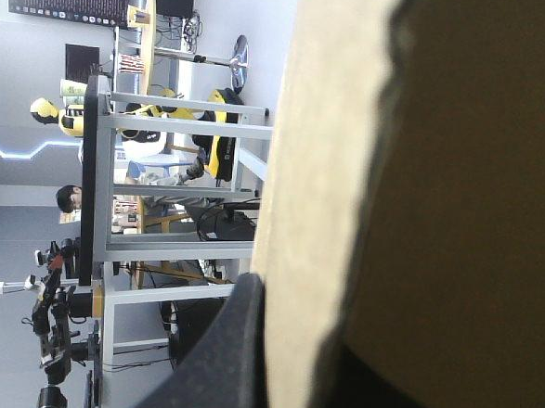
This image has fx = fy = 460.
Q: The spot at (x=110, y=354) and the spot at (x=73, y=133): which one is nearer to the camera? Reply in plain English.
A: Looking at the spot at (x=110, y=354) and the spot at (x=73, y=133), the camera sits closer to the spot at (x=110, y=354).
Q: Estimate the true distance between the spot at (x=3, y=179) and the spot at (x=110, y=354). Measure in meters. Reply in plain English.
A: The estimated distance from the spot at (x=110, y=354) to the spot at (x=3, y=179) is 4.33 m.
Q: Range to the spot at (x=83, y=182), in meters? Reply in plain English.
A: The z-distance from the camera to the spot at (x=83, y=182) is 1.77 m.
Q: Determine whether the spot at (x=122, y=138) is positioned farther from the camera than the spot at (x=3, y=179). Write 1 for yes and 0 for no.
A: 0
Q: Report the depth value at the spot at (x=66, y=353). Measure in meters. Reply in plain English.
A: From the viewpoint of this photo, the spot at (x=66, y=353) is 2.01 m away.
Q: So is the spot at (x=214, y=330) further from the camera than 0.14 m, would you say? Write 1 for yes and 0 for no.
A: 0
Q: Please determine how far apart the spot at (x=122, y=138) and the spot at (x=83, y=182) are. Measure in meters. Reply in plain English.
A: Going straight from the spot at (x=122, y=138) to the spot at (x=83, y=182) covers 2.57 m.
